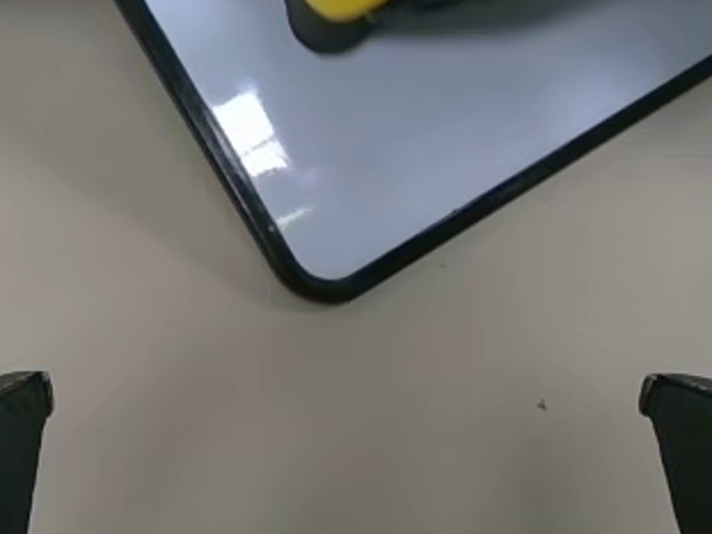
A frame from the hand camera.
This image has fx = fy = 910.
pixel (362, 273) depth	19 cm
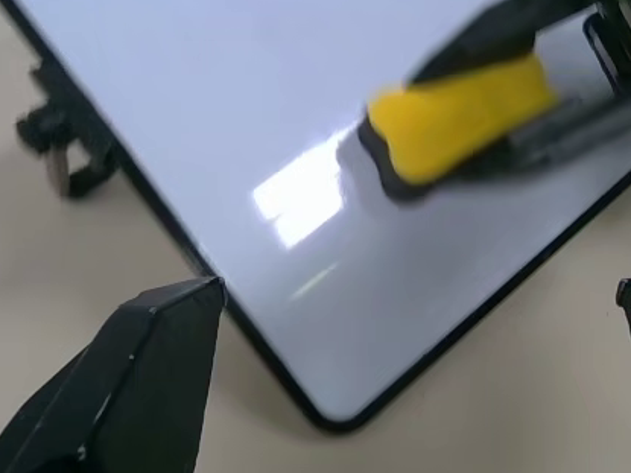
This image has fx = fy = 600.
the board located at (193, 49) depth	19 cm
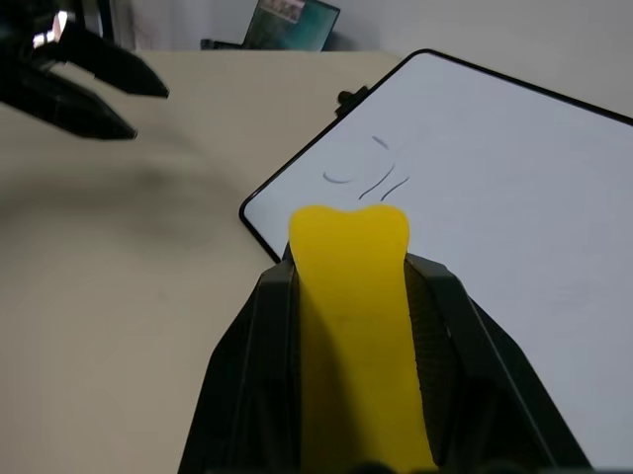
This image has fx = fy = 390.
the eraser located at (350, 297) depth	9 cm
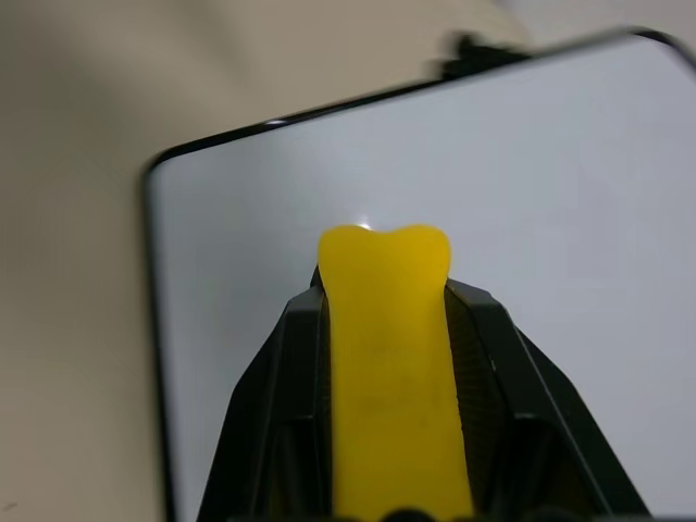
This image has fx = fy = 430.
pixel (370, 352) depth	9 cm
